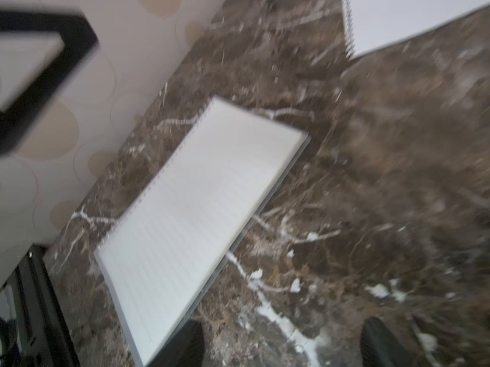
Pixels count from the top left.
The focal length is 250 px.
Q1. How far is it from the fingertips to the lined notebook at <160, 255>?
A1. The lined notebook at <160, 255> is 0.244 m away.

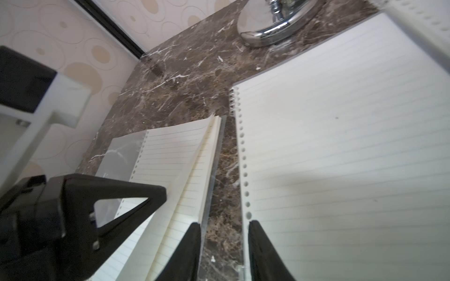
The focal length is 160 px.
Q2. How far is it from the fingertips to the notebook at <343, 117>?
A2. The notebook at <343, 117> is 0.138 m away.

